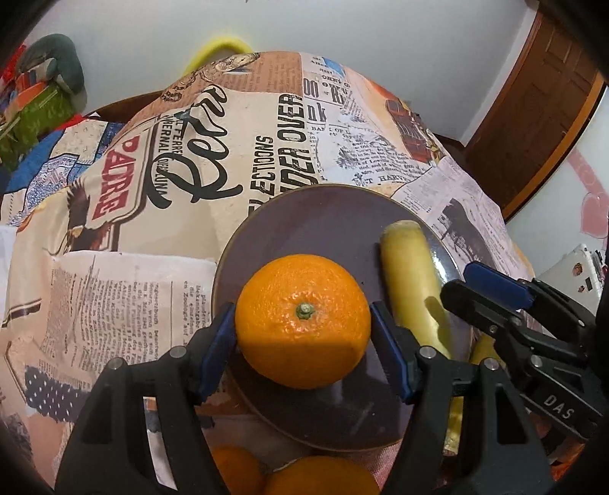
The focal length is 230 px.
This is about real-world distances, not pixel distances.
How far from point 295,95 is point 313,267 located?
0.357m

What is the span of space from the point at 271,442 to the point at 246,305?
0.281 feet

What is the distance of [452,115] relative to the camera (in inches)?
58.84

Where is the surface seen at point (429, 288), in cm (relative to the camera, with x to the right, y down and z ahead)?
(8.1, 2.8, 13.7)

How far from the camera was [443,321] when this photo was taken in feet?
0.412

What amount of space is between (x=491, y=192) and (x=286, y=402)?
2217 millimetres

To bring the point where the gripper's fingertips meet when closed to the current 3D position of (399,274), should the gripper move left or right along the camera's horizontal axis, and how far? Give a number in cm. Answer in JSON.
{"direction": "right", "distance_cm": 6.4}

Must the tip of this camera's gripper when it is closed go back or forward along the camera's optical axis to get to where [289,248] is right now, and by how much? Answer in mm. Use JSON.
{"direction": "forward", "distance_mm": 25}

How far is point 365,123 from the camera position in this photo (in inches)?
14.08

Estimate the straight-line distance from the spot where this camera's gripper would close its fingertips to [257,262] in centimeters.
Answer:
4.0

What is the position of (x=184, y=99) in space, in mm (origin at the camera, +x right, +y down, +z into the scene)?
(-227, -274, 332)

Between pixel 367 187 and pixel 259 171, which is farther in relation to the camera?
pixel 367 187

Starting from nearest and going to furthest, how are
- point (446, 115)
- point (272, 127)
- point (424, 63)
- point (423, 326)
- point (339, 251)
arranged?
point (423, 326) < point (339, 251) < point (272, 127) < point (424, 63) < point (446, 115)

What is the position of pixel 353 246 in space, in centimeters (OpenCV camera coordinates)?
(3.6, 0.0, 17.2)

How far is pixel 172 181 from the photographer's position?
186mm

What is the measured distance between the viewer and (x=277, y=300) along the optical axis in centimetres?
9.1

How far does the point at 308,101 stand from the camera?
34.9 cm

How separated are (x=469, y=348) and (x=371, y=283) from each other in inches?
3.91

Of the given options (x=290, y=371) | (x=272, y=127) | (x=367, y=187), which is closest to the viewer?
(x=290, y=371)

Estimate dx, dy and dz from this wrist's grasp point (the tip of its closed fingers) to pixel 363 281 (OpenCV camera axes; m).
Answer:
(0.041, -0.010, 0.031)

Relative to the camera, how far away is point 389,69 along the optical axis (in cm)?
112.2

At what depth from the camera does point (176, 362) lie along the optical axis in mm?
64

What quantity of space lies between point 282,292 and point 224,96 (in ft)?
1.155

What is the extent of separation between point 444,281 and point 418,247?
49mm

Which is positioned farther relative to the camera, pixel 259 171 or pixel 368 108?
pixel 368 108

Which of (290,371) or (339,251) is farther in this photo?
(339,251)

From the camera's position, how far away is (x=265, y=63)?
0.353 m
